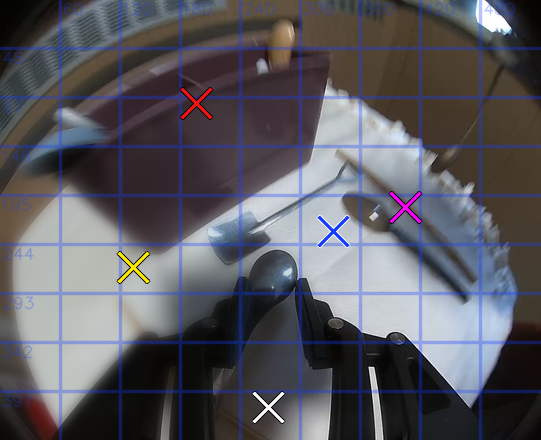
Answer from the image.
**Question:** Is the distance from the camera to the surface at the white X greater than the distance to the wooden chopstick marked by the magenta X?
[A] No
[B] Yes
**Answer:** A

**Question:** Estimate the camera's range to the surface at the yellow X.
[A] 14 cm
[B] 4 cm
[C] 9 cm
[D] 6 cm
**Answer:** A

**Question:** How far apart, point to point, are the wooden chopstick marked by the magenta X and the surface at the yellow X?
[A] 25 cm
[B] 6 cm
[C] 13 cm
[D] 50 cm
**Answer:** A

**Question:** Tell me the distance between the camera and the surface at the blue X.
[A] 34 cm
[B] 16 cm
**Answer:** B

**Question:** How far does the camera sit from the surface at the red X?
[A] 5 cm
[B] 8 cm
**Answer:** B

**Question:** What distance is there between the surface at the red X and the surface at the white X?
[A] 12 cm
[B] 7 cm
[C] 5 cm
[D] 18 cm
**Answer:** D

